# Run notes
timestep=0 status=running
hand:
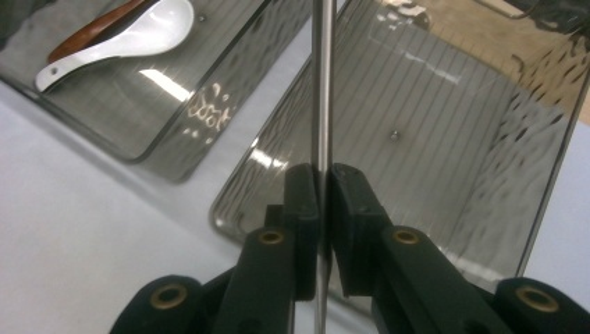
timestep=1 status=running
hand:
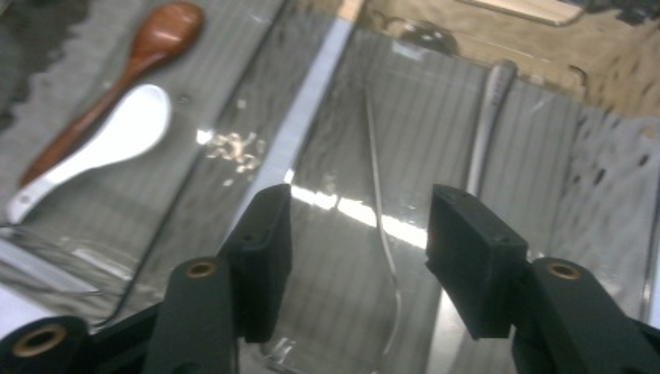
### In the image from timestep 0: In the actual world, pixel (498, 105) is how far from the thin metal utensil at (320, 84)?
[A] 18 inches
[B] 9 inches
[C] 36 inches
[B] 9 inches

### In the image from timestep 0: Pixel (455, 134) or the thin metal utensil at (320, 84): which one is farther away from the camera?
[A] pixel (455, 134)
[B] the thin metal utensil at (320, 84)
[A] pixel (455, 134)

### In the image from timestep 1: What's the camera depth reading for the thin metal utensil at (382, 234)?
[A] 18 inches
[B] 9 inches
[B] 9 inches

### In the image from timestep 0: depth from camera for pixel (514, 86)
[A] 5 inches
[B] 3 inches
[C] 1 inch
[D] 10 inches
[D] 10 inches

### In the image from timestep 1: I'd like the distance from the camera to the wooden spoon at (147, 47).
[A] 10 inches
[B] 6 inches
[A] 10 inches

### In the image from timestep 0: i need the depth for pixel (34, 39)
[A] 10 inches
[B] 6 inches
[A] 10 inches

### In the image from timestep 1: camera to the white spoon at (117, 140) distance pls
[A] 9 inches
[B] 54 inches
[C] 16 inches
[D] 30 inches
[A] 9 inches

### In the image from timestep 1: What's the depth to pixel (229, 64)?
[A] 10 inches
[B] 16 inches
[A] 10 inches

